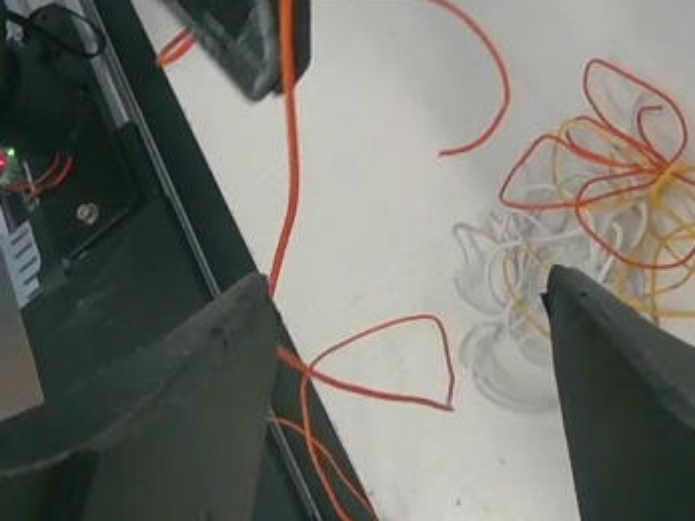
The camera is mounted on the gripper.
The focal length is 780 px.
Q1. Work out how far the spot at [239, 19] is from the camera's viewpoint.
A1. 6.3 inches

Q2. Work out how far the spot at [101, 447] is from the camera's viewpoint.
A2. 3.0 inches

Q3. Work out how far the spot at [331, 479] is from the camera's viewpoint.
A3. 16.3 inches

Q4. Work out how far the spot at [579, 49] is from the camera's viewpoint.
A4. 15.4 inches

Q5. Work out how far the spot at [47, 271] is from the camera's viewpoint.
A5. 20.9 inches

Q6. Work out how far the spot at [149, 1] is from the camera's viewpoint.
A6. 21.8 inches

